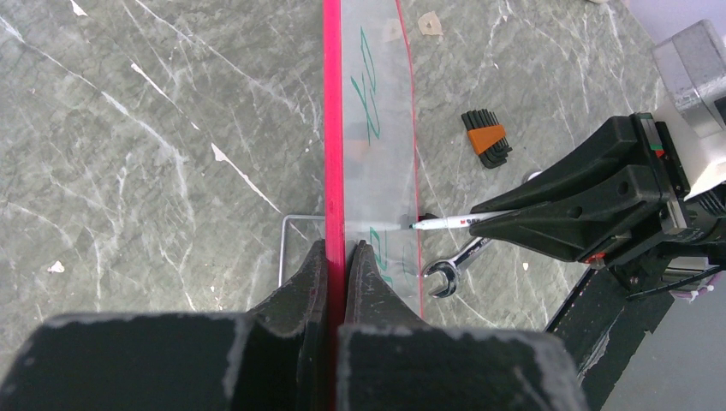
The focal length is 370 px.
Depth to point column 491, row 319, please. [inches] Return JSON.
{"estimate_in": 17.5}

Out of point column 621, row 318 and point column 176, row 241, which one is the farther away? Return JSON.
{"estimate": "point column 621, row 318"}

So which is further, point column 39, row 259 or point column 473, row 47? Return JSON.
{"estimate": "point column 473, row 47"}

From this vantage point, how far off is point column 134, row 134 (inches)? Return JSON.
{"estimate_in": 14.3}

